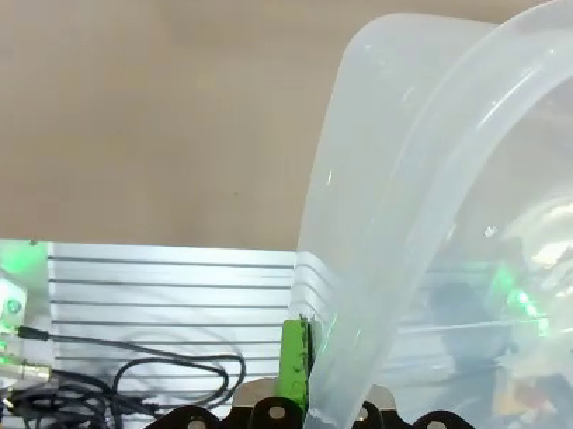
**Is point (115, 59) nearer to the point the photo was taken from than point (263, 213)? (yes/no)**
yes

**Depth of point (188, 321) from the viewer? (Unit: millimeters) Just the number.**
597

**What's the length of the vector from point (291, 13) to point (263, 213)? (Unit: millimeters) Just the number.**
147

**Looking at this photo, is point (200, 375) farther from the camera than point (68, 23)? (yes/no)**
yes

